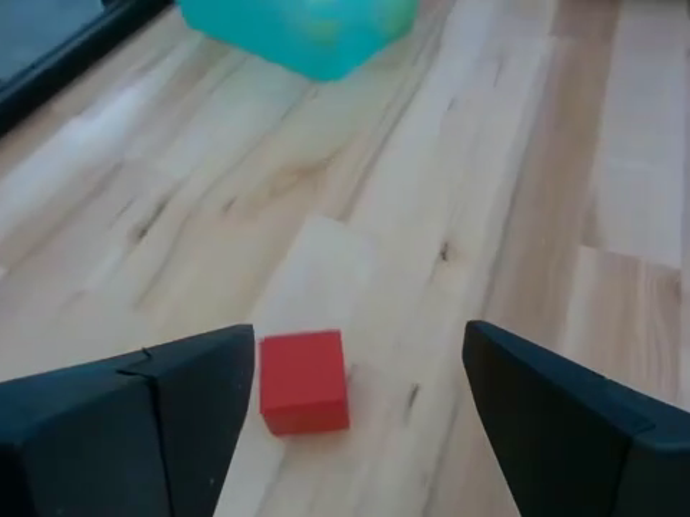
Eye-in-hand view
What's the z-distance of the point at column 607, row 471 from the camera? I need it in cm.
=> 6.3 cm.
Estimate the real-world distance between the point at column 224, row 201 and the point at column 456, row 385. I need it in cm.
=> 15.5 cm.
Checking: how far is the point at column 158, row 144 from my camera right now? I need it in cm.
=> 29.1 cm.
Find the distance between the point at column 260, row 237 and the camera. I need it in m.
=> 0.241 m.
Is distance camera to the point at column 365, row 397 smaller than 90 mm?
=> No.
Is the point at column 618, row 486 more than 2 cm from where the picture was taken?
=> Yes.
